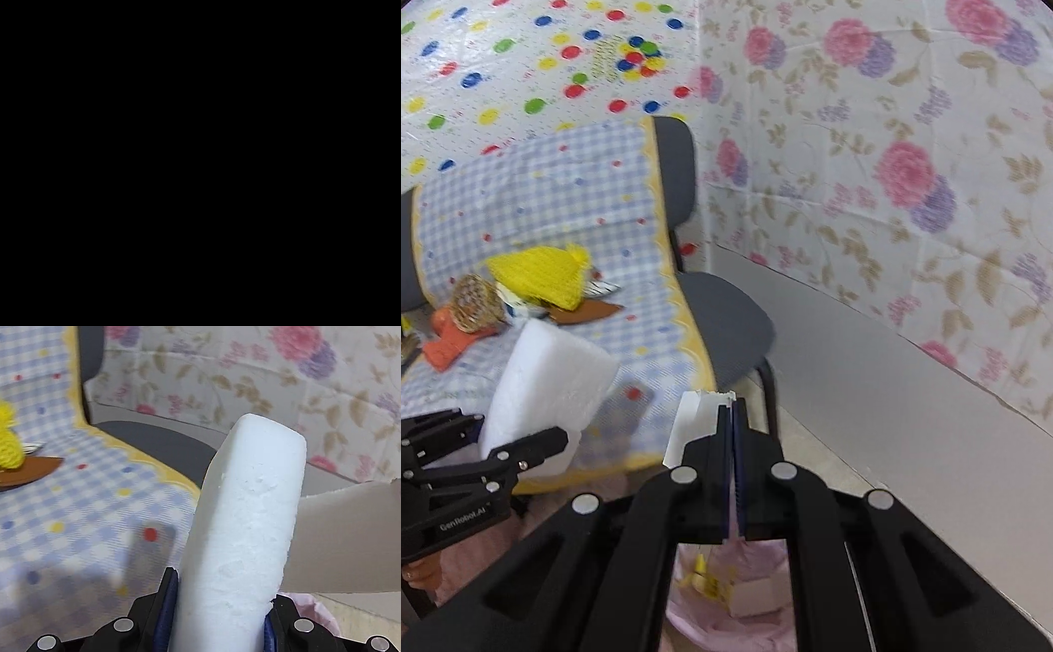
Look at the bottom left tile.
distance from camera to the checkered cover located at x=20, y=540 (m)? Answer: 0.203m or so.
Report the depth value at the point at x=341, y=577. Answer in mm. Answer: 153mm, roughly.
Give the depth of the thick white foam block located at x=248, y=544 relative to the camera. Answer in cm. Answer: 8.1cm, roughly.
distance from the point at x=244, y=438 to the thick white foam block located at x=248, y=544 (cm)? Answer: 3.7cm
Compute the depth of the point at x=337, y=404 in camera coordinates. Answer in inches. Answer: Approximately 18.9in.
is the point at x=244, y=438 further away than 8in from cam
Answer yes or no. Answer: No
